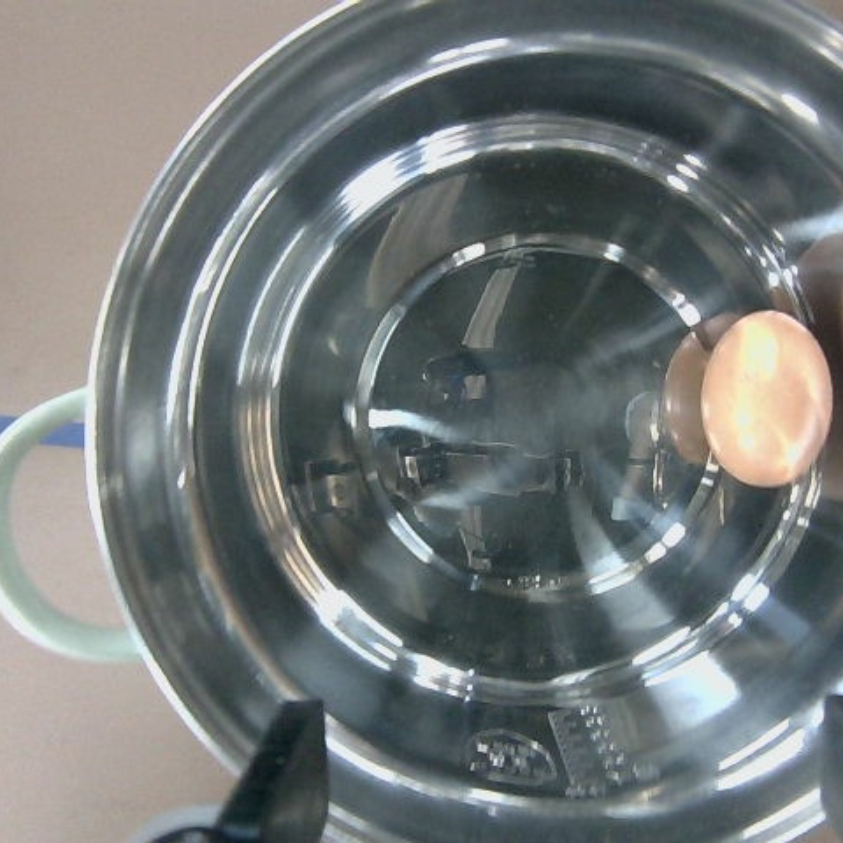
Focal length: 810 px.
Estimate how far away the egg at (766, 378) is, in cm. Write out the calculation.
Real size ≈ 5.8 cm
Opposite edges: (766, 311), (766, 487)
Apparent size = 487 - 311 = 176 px
Distance = focal length × real size / apparent size = 810 × 5.8 / 176 = 26.7 cm
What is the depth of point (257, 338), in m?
0.242
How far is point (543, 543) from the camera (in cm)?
29.8
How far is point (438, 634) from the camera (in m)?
0.283
